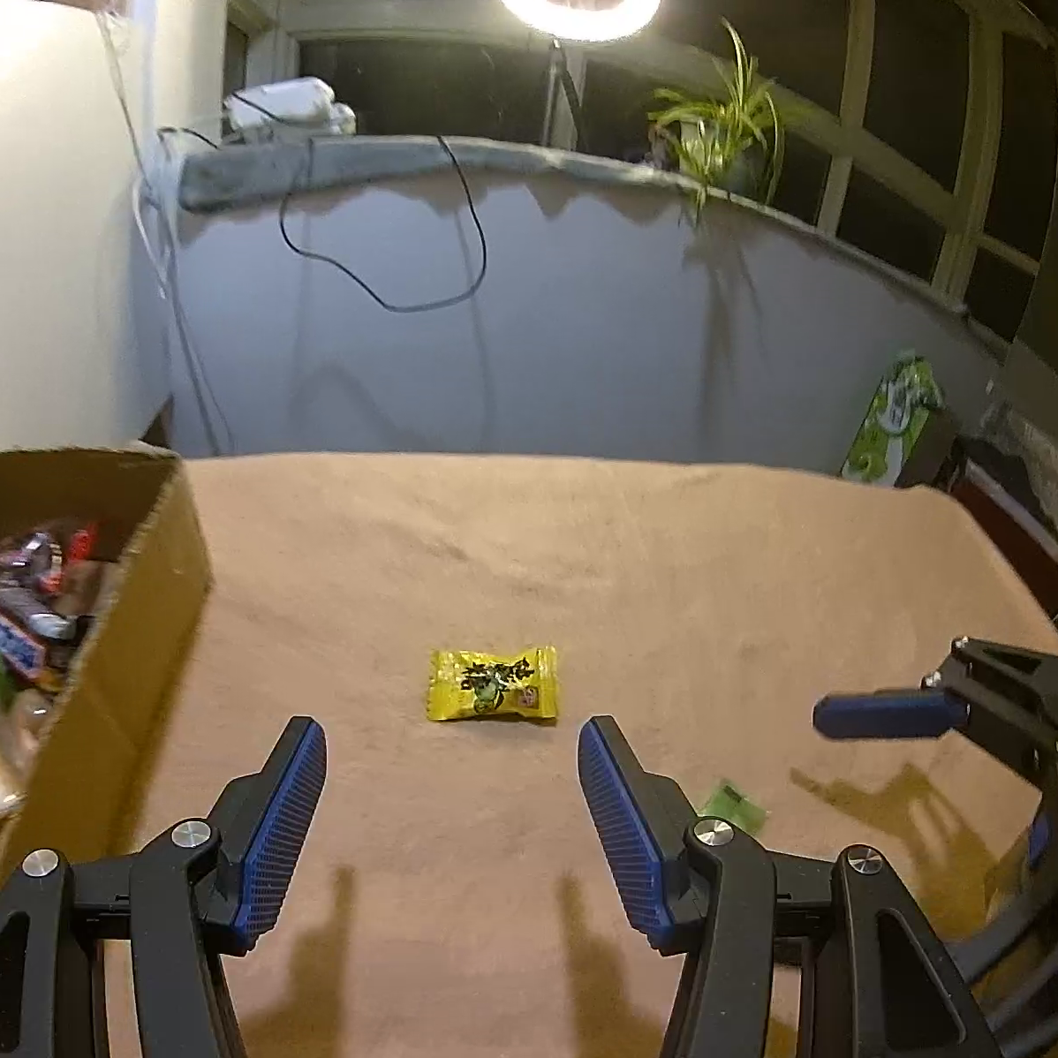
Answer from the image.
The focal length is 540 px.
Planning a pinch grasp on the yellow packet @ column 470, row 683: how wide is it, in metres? 0.022 m
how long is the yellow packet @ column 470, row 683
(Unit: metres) 0.047 m
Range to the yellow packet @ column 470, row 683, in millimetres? 195 mm
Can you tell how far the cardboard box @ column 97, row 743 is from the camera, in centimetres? 13.2 cm
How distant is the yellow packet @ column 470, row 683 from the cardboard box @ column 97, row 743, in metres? 0.130 m
